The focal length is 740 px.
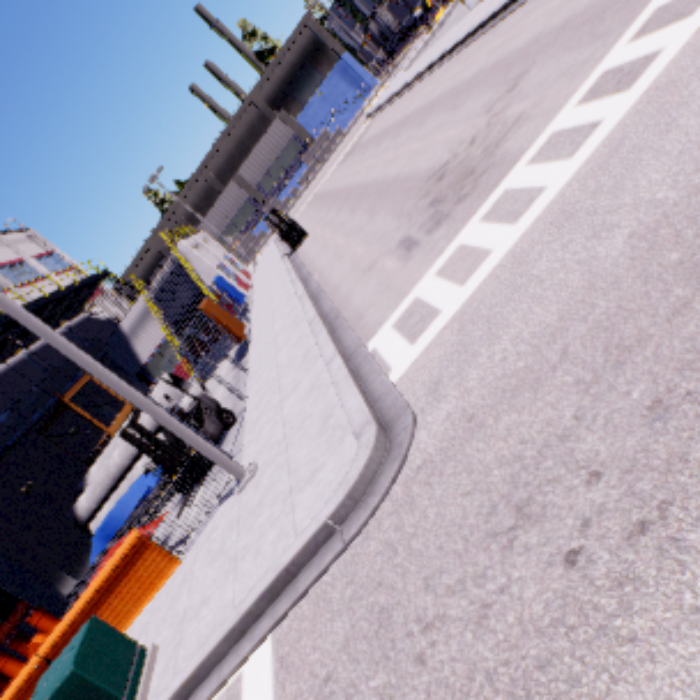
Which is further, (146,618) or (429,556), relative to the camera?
(146,618)

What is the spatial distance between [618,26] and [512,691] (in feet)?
39.9

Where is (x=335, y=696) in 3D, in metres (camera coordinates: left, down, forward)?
(0.13, 2.91, 5.75)

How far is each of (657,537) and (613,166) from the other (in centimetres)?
589

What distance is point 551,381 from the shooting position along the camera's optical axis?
6648 millimetres

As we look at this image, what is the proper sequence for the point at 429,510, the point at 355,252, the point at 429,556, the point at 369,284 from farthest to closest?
the point at 355,252, the point at 369,284, the point at 429,510, the point at 429,556

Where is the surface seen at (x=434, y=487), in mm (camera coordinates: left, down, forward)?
(-799, 1357, 7055)

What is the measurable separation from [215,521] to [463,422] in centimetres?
654

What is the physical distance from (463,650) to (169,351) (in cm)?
4093

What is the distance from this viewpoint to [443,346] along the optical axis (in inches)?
383

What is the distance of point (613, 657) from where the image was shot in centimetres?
380

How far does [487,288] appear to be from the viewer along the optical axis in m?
9.86

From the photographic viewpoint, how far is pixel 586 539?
15.4 feet

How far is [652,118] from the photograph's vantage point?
9.16 metres

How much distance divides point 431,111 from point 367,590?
2431 centimetres

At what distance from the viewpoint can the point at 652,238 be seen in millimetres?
7019

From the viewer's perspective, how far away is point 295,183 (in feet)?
277

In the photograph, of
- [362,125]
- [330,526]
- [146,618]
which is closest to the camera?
[330,526]

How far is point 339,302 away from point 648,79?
932 centimetres

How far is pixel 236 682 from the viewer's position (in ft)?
25.0

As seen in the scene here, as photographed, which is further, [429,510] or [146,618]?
[146,618]

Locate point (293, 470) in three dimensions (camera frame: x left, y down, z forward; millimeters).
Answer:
(838, 1800, 10542)

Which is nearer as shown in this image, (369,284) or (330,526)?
(330,526)
